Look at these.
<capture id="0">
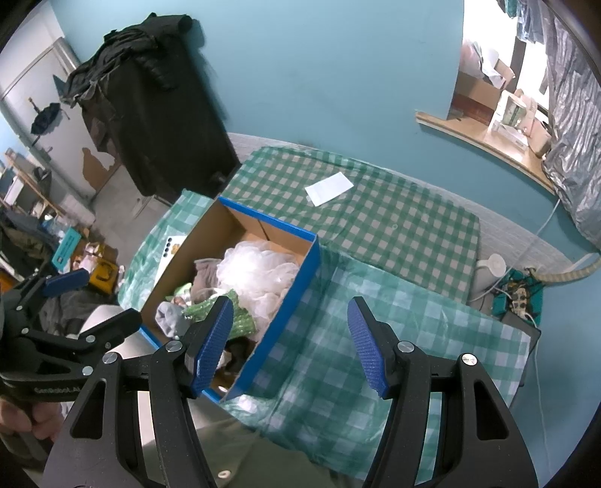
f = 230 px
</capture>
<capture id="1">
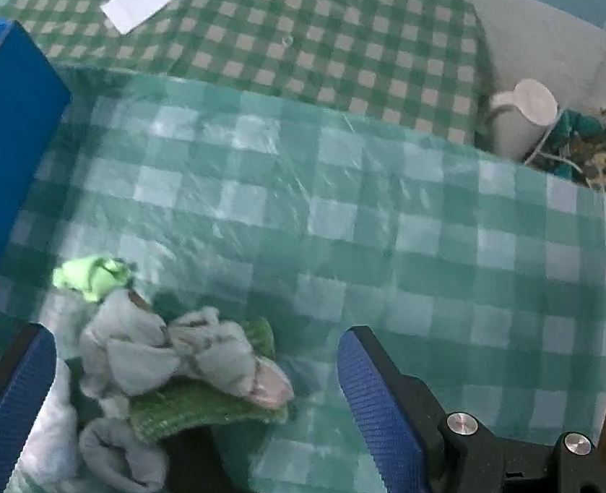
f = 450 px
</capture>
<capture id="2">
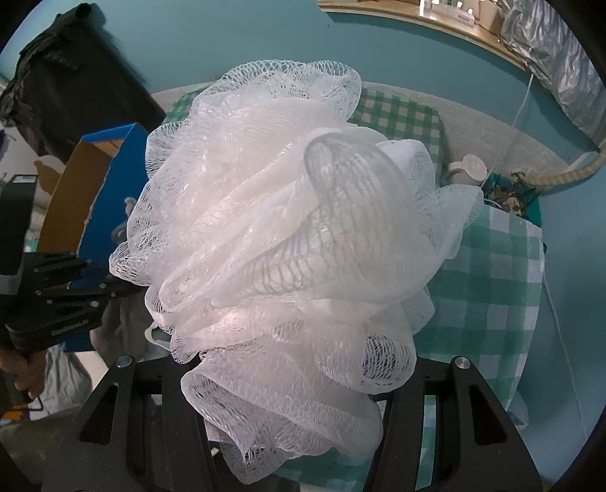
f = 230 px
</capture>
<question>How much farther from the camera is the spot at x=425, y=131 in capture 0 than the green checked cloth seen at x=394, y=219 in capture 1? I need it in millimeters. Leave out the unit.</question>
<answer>308</answer>
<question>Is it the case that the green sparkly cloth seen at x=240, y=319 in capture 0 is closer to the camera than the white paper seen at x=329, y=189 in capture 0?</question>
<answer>Yes</answer>
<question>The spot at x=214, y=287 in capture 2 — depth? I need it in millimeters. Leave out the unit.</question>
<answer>72</answer>
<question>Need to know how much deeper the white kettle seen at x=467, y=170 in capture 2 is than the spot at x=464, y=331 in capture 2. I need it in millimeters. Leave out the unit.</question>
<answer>480</answer>
